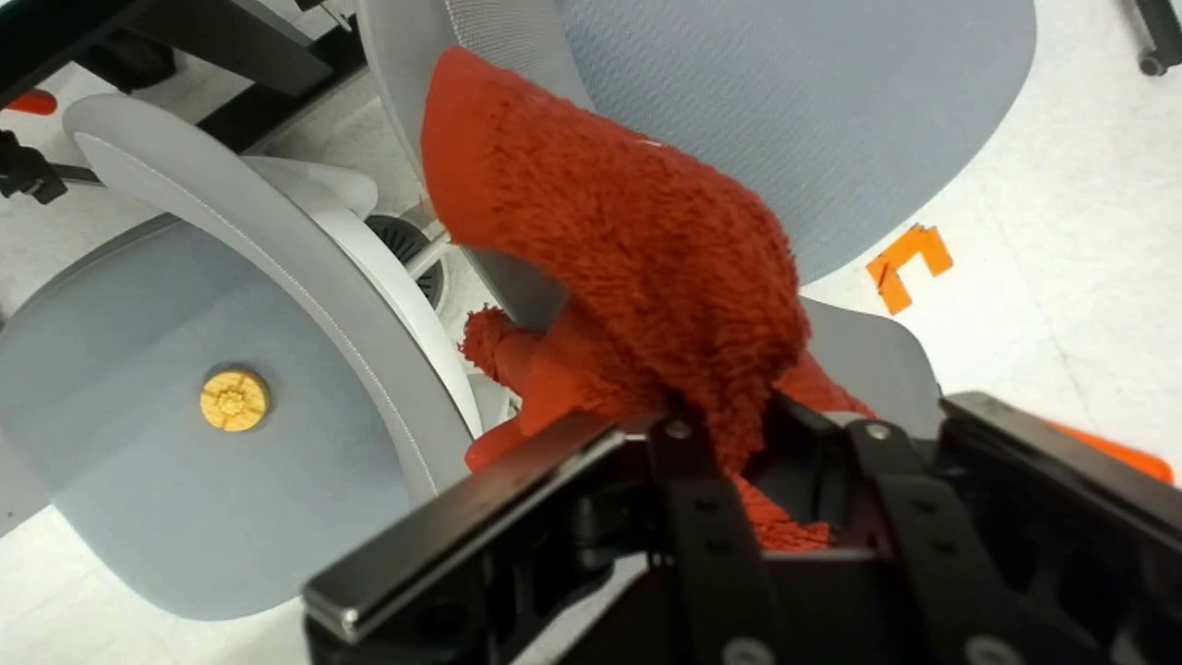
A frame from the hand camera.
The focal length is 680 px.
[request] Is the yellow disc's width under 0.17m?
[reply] yes
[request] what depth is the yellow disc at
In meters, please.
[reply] I'd estimate 0.777m.
